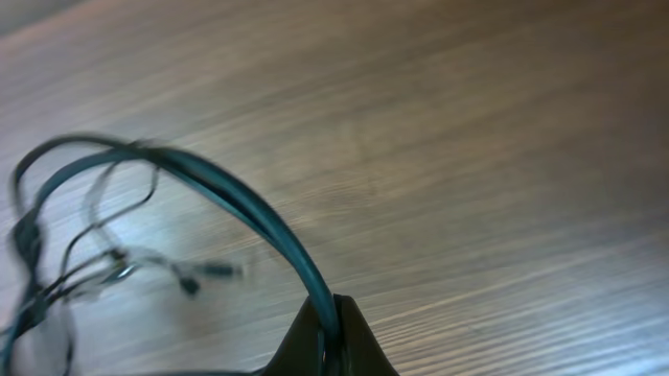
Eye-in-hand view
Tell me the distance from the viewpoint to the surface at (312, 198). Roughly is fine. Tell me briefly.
Looks like 38 centimeters.
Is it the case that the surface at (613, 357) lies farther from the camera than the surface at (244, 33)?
No.
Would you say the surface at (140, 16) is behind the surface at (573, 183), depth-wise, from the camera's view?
Yes.
